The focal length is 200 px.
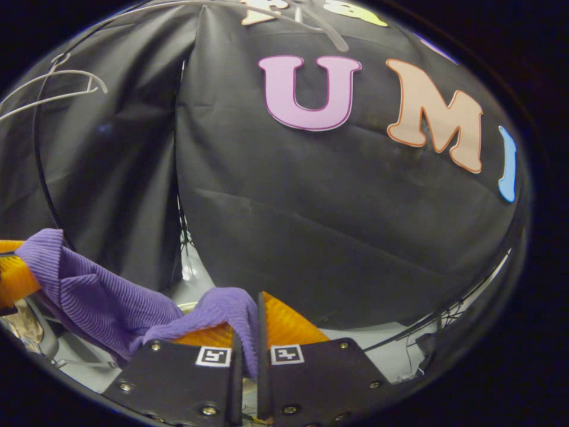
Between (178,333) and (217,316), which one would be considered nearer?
(178,333)

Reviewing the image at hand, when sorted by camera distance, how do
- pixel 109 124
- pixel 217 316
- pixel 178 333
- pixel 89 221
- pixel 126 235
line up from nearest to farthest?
pixel 178 333 → pixel 217 316 → pixel 109 124 → pixel 89 221 → pixel 126 235

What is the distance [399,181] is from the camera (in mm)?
432

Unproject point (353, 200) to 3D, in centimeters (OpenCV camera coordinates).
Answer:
(19.2, -4.0, 49.8)

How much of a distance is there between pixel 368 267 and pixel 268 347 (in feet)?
1.905

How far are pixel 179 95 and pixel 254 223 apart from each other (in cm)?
61.5

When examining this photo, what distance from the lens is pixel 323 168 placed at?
0.494 metres

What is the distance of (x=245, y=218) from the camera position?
2.072 feet

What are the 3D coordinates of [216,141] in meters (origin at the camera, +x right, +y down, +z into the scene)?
(-0.212, -0.270, 0.545)

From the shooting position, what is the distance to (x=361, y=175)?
1.523 ft

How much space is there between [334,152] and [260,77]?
0.341 metres

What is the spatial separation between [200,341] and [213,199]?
622 mm

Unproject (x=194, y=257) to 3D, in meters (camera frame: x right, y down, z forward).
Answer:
(-0.521, 0.297, 0.986)

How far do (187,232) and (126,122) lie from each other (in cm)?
63.9

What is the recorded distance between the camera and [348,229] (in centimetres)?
53.6

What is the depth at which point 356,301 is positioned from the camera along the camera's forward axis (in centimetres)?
63.6

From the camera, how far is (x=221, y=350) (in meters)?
0.059

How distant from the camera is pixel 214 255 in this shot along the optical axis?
767 millimetres

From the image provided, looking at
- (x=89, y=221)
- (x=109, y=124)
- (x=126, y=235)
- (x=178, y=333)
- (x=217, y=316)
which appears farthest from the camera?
(x=126, y=235)

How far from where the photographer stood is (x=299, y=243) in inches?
23.92

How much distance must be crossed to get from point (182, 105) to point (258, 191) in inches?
18.36

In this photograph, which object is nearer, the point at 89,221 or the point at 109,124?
the point at 109,124
